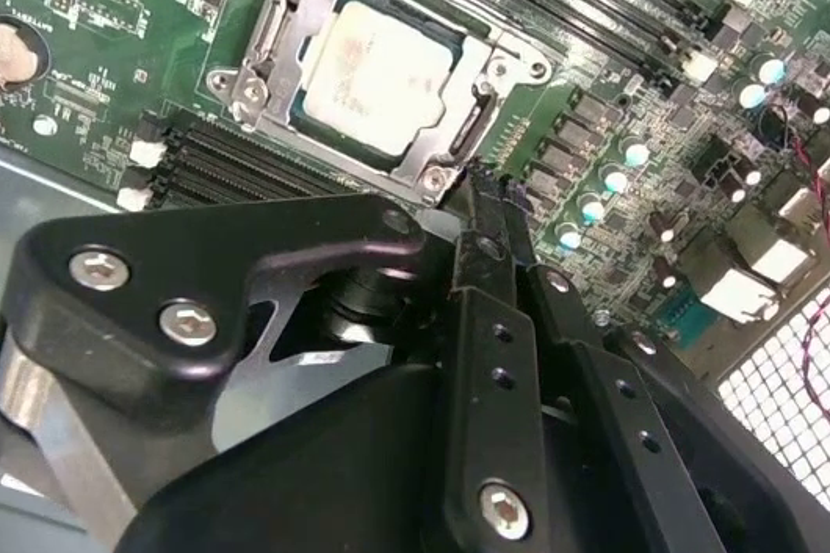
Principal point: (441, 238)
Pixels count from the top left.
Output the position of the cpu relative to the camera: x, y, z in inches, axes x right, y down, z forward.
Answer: (-0.9, -2.1, 8.0)
